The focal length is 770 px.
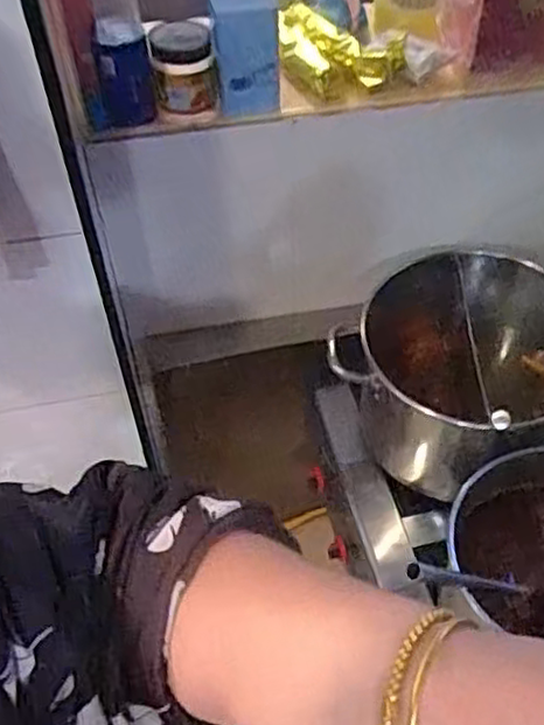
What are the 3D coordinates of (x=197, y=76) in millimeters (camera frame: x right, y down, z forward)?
(-90, -354, 1030)

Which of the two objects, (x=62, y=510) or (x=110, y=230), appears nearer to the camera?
(x=62, y=510)

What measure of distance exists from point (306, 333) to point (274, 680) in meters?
1.027

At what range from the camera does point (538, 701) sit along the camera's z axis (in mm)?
219

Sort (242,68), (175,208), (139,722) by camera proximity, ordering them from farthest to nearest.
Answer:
1. (175,208)
2. (242,68)
3. (139,722)

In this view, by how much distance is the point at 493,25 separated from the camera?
1.053 metres

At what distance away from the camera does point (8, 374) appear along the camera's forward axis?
1067mm

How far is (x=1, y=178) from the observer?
2.733 feet

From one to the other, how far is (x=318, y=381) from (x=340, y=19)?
21.90 inches

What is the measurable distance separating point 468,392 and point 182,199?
535 millimetres

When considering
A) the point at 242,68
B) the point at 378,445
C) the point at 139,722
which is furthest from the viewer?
the point at 378,445

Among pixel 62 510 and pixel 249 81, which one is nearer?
pixel 62 510

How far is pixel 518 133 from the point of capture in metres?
1.177

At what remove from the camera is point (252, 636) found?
29.7cm

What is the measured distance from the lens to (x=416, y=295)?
1.227 meters

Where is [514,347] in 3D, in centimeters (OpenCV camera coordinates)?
(38.5, -2.3, 121.2)

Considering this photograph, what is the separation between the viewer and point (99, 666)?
0.321 meters

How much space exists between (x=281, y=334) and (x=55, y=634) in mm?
1015

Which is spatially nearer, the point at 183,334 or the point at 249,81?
the point at 249,81

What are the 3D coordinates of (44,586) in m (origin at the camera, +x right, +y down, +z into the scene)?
(-0.091, 0.091, 0.311)

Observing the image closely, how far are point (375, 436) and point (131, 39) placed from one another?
26.05 inches

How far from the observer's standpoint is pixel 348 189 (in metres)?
1.209

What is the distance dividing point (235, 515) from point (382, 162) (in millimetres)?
926
